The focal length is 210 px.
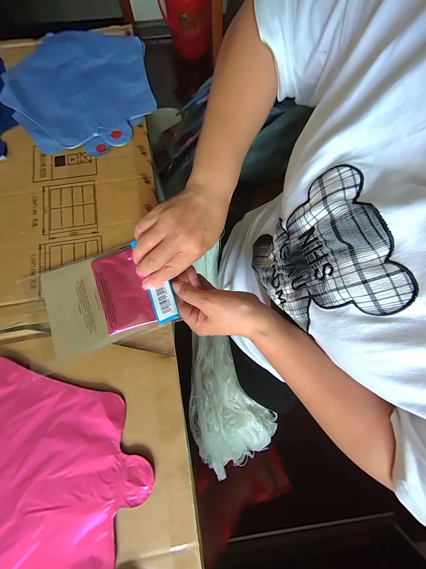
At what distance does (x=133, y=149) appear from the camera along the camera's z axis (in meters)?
0.320

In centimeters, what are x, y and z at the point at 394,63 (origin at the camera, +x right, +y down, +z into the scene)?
(11.6, -14.1, 13.5)

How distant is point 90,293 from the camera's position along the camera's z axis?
259 mm

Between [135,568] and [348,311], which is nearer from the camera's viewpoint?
[348,311]

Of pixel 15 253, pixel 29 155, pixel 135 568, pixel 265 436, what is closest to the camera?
pixel 135 568

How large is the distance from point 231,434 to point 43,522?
266 millimetres

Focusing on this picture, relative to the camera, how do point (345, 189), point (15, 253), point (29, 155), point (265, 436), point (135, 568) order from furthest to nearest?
point (265, 436) → point (29, 155) → point (15, 253) → point (135, 568) → point (345, 189)

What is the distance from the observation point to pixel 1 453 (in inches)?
8.83

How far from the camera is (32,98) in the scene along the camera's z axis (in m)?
0.336

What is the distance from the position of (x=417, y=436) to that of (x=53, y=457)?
1.127 feet

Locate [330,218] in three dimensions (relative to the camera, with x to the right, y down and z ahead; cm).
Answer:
(8.6, -4.8, 15.4)

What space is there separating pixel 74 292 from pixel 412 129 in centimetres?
33.5

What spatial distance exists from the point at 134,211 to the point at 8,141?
0.229 metres

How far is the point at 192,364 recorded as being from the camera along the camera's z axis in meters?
0.467

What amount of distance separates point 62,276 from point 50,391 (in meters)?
0.134

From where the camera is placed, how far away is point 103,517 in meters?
0.210

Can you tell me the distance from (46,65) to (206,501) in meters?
0.945

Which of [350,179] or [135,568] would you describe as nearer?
[350,179]

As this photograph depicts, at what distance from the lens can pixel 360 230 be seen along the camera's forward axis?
139 mm

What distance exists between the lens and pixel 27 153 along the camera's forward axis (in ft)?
1.033

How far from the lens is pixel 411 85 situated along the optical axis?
124mm

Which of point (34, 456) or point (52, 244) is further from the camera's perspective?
point (52, 244)

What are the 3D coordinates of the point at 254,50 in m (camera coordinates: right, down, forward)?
(0.045, -0.252, 0.228)
